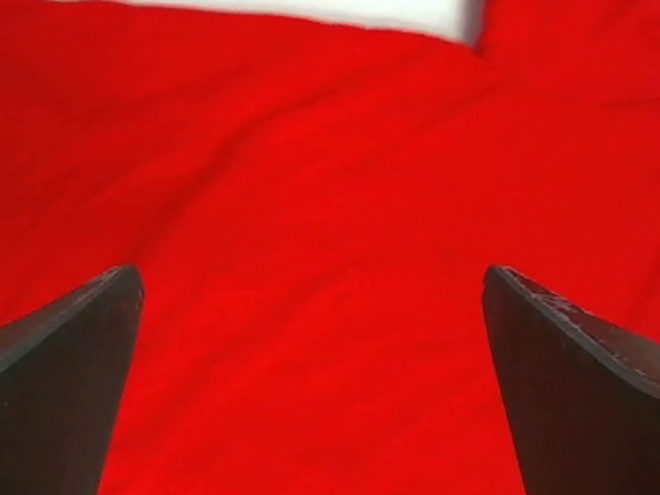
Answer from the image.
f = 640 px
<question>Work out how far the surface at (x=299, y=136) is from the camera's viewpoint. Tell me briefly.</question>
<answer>Maybe 30.5 cm.</answer>
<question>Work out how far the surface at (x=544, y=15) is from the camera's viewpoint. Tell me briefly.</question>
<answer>Maybe 34.6 cm.</answer>
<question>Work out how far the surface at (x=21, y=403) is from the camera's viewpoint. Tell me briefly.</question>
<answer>Maybe 8.9 cm.</answer>
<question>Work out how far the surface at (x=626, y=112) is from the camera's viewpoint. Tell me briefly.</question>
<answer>Maybe 38.3 cm.</answer>
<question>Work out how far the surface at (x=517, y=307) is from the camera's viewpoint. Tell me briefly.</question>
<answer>Maybe 12.5 cm.</answer>
